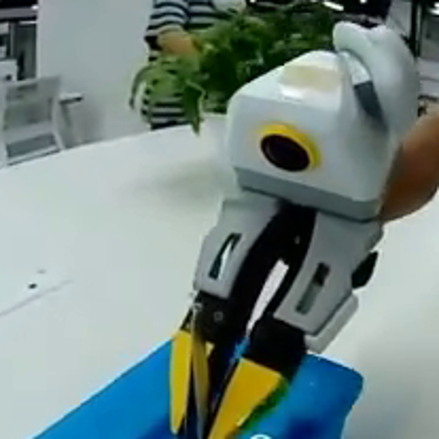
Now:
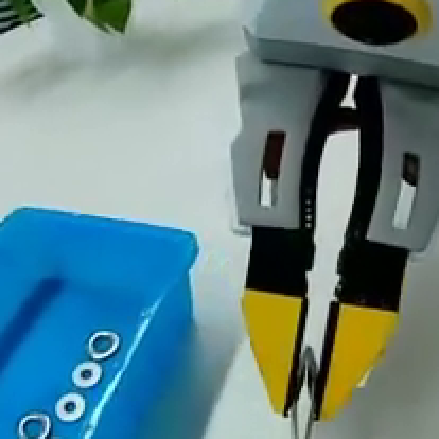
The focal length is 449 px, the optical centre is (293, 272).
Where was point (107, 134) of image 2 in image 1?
hidden
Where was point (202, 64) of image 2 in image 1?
hidden
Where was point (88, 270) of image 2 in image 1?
hidden
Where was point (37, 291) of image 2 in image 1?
hidden
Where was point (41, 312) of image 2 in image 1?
hidden
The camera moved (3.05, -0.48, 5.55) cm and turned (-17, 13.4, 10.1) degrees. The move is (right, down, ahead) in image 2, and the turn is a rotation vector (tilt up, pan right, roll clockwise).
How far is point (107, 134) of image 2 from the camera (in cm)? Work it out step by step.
Same point in image 1: hidden, so can't triangulate
Estimated depth ≈ 41.1 cm
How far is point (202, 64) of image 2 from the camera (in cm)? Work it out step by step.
Same point in image 1: hidden, so can't triangulate
Estimated depth ≈ 58.5 cm
